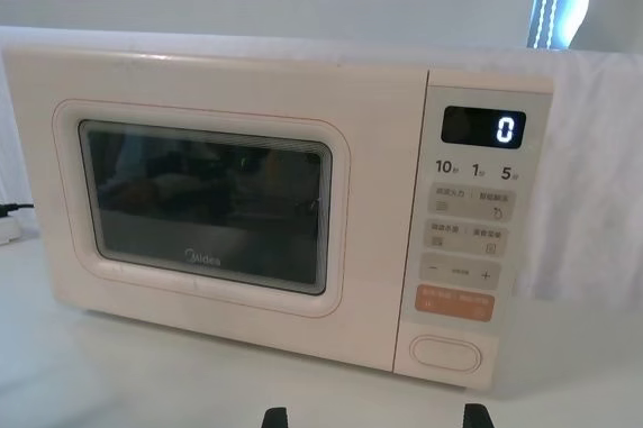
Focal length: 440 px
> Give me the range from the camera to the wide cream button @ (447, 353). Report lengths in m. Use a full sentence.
The depth of the wide cream button @ (447, 353) is 0.36 m.
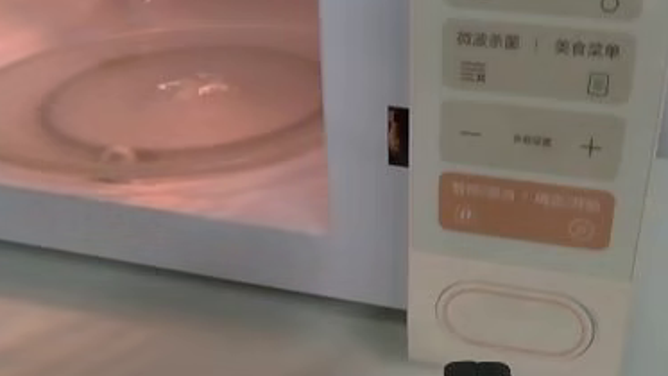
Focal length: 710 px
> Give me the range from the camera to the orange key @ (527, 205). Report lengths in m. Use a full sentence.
The depth of the orange key @ (527, 205) is 0.24 m.
